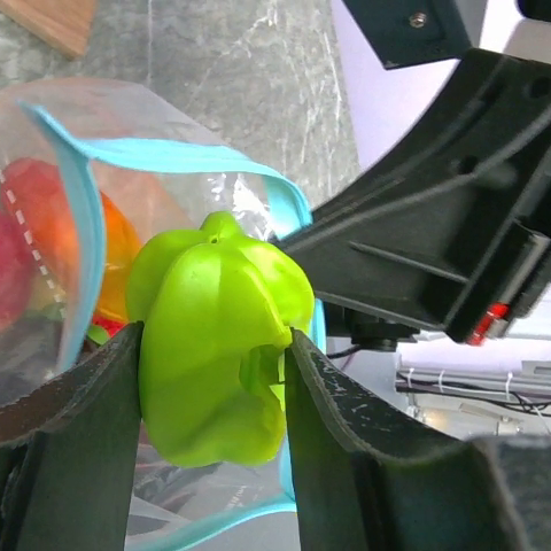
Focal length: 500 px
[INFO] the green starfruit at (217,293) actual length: 7.4 centimeters
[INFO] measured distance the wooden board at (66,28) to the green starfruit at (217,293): 33.2 centimeters
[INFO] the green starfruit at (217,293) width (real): 4.0 centimeters
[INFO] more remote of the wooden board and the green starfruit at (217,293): the wooden board
